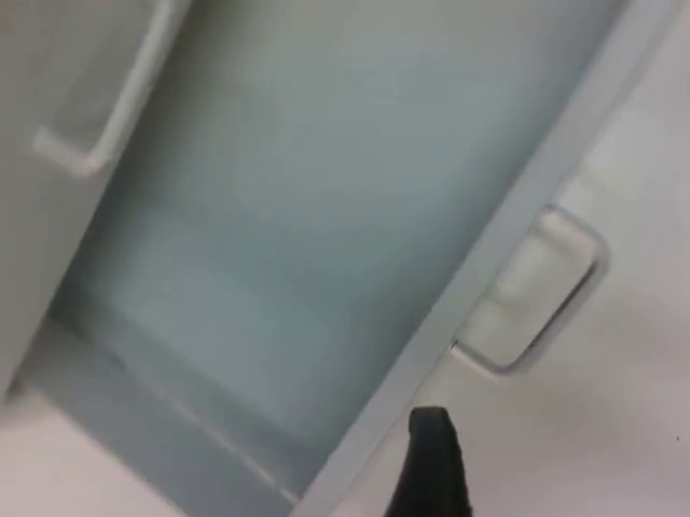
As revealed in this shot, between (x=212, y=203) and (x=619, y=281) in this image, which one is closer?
(x=619, y=281)

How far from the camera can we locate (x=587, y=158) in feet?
0.908

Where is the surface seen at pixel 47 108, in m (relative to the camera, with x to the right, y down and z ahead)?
(-0.098, -0.053, 0.218)

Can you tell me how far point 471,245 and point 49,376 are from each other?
202mm

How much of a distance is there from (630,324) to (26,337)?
246mm

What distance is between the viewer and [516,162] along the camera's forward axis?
0.290 meters

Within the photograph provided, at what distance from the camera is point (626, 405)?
272 millimetres

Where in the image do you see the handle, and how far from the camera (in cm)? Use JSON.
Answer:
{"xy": [567, 309], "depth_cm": 28.2}

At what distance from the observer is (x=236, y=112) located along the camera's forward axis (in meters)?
0.339

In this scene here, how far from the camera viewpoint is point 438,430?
106 millimetres

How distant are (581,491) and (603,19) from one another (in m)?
0.196

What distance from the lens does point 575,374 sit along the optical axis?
0.281 meters

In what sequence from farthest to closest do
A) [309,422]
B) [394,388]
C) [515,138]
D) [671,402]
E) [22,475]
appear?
[22,475], [309,422], [515,138], [671,402], [394,388]

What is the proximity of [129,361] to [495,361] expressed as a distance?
19.9 cm

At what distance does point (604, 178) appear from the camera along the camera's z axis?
27.5cm

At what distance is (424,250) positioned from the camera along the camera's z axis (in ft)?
1.011

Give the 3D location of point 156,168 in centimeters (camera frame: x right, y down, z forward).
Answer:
(-10.0, -5.3, 34.6)

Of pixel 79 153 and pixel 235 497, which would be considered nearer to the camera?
pixel 79 153
